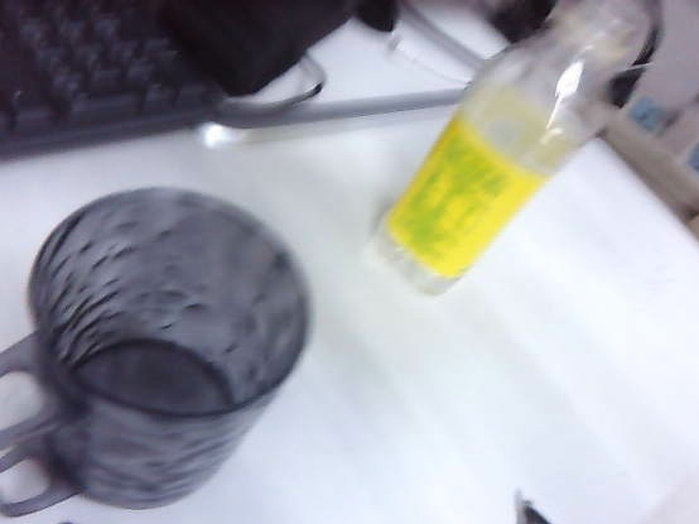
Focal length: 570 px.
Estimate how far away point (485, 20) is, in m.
0.554
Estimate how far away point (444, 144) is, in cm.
27.4
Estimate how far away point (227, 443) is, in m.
0.182
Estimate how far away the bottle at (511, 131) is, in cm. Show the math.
Real span ≈ 5.3 cm
Edge pixels: (468, 91), (554, 172)
Span in pixels = sqrt((554 - 468)^2 + (172 - 91)^2) = 118 px
Distance from the camera = focal length * real span / span in pixels = 570 * 5.3 / 118 = 25.6 cm
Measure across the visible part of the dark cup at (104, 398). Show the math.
Real span ≈ 12.7 cm
Edge pixels: (25, 513), (235, 208)
Span in pixels = sqrt((235 - 25)^2 + (513 - 208)^2) = 370 px
